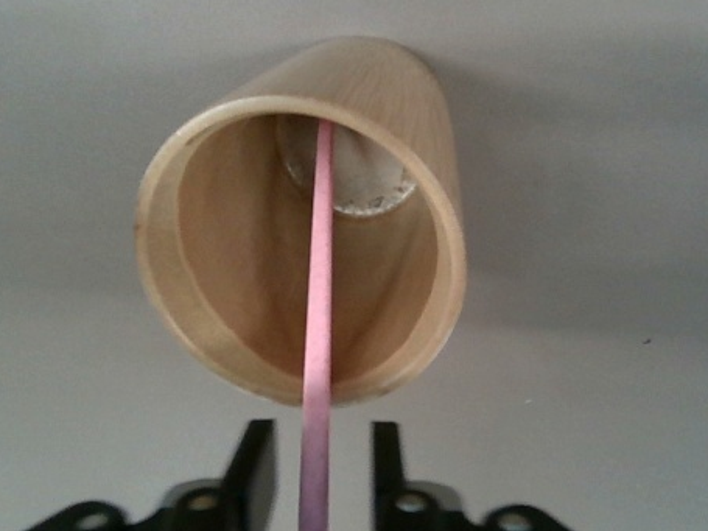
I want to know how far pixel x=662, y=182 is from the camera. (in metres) Roughly 0.249 m
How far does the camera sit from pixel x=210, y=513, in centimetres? Roughly 11.7 cm
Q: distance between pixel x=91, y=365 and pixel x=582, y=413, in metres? Roughly 0.262 m
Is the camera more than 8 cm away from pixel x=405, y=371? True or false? True
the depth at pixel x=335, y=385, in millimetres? Roughly 165 mm
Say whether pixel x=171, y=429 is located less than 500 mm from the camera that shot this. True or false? True
